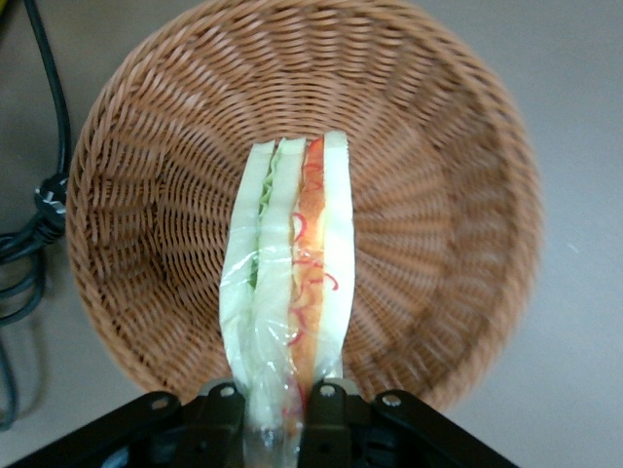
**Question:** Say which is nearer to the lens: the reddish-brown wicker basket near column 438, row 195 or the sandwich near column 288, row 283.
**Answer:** sandwich

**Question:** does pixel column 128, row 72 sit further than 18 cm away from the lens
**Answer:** Yes

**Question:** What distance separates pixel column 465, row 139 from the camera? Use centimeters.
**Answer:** 23.8

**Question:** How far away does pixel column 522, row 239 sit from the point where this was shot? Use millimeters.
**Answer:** 224

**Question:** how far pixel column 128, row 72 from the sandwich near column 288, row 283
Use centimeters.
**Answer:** 18.1

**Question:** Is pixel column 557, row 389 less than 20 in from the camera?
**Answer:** Yes

